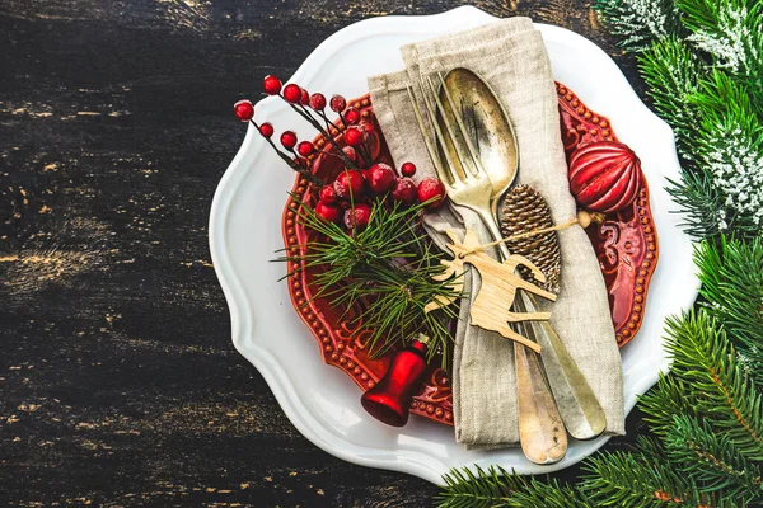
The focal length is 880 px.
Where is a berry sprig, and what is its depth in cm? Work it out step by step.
Pixel: (354, 158)
Endpoints: (262, 86), (430, 208)
Span in the image = √((430 − 262)² + (208 − 86)²) = 208 px
Actual span ≈ 10.7 cm
Depth = focal length × actual span / span in the image = 880 × 10.7 / 208 = 45.3 cm
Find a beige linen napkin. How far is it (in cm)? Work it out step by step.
Pixel: (537, 170)
Endpoints: (472, 29), (518, 441)
Span in the image = √((518 − 472)² + (441 − 29)²) = 415 px
Actual span ≈ 21.9 cm
Depth = focal length × actual span / span in the image = 880 × 21.9 / 415 = 46.4 cm
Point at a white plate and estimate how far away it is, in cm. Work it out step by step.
Pixel: (298, 346)
Endpoints: (233, 342), (664, 125)
Span in the image = √((664 − 233)² + (342 − 125)²) = 483 px
Actual span ≈ 26.8 cm
Depth = focal length × actual span / span in the image = 880 × 26.8 / 483 = 48.8 cm
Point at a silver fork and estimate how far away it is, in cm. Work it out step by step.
Pixel: (477, 200)
Endpoints: (431, 85), (553, 459)
Span in the image = √((553 − 431)² + (459 − 85)²) = 393 px
Actual span ≈ 20.4 cm
Depth = focal length × actual span / span in the image = 880 × 20.4 / 393 = 45.7 cm
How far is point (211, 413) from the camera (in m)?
0.53
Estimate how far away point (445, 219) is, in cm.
47.0
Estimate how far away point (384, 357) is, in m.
0.47
